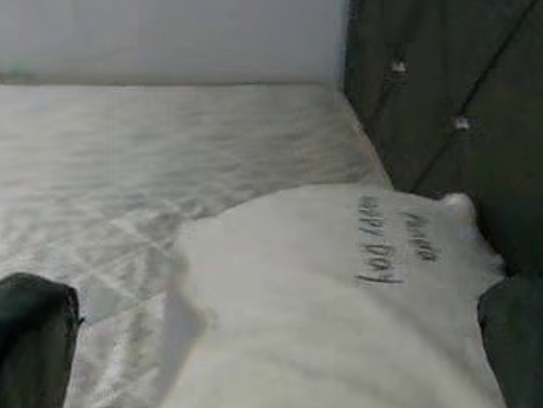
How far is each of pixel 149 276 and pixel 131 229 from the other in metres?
0.12

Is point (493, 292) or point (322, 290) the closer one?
point (493, 292)

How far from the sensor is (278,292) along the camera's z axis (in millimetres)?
468

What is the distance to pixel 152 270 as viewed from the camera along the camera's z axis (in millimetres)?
751

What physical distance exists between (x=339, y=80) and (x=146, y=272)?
75.1 cm

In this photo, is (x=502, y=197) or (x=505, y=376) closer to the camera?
(x=505, y=376)

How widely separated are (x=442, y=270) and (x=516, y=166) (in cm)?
16.0

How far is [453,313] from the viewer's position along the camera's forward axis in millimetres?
432

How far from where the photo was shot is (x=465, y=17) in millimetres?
705

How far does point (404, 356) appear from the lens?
0.39 metres

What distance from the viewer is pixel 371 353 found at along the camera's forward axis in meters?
0.39

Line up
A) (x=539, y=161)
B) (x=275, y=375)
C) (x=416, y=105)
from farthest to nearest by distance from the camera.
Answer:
(x=416, y=105), (x=539, y=161), (x=275, y=375)

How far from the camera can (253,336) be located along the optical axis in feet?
1.43

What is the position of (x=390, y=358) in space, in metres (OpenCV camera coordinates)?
(0.074, 0.097, 0.387)

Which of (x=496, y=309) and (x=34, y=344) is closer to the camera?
(x=34, y=344)

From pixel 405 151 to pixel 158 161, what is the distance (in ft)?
1.28

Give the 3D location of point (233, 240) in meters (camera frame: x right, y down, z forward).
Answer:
(-0.035, 0.034, 0.576)

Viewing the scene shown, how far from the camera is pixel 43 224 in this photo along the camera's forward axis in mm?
833

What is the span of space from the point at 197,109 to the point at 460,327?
0.89 m

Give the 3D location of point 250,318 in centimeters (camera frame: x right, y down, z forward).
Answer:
(-1.5, 8.4, 45.3)

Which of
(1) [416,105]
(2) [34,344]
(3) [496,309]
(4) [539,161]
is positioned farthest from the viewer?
(1) [416,105]

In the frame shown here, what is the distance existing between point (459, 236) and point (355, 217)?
9.2cm

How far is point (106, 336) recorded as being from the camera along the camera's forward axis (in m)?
0.64
